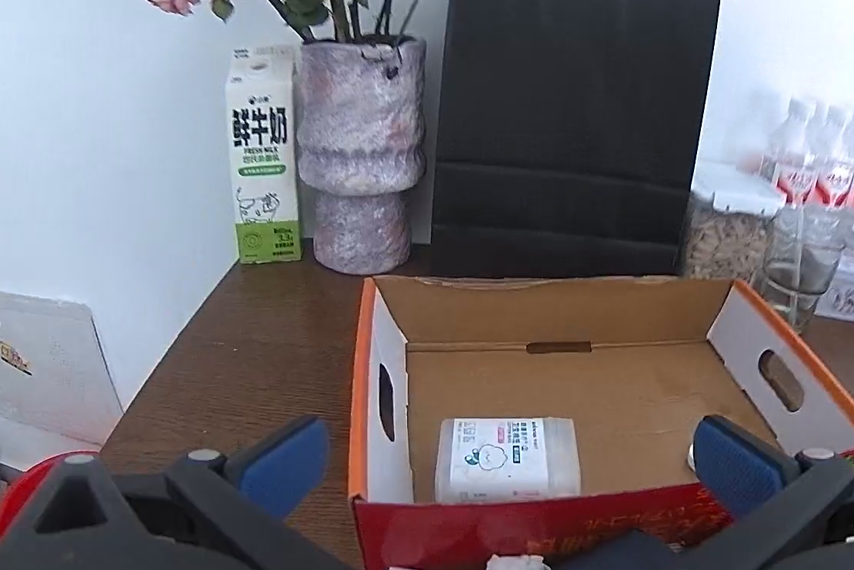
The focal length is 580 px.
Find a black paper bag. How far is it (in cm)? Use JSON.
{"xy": [571, 125], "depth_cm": 53.2}
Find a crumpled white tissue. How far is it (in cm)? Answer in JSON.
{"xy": [515, 566], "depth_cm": 27.9}
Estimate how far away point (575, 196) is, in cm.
56.3
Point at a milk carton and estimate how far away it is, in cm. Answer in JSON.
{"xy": [263, 156], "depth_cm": 54.8}
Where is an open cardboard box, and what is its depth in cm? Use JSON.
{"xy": [786, 372], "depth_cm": 44.6}
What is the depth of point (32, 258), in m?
0.700
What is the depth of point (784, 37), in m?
0.587
